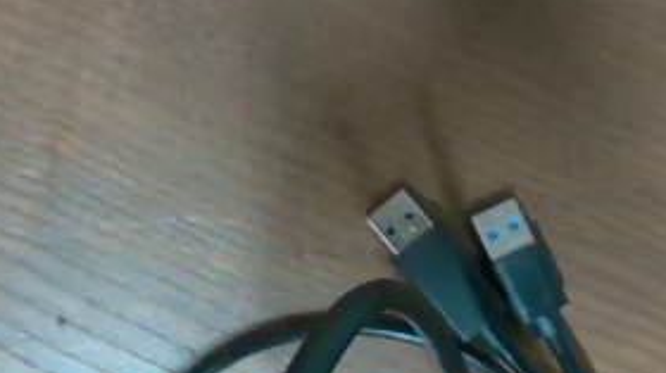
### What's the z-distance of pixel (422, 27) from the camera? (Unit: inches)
8.1 in

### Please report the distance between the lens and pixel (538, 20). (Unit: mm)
210 mm

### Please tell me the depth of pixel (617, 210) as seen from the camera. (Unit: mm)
209 mm

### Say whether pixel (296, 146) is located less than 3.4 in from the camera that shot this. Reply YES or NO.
NO

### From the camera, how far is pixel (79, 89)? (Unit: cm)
19.6 cm

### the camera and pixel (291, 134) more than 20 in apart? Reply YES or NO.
NO

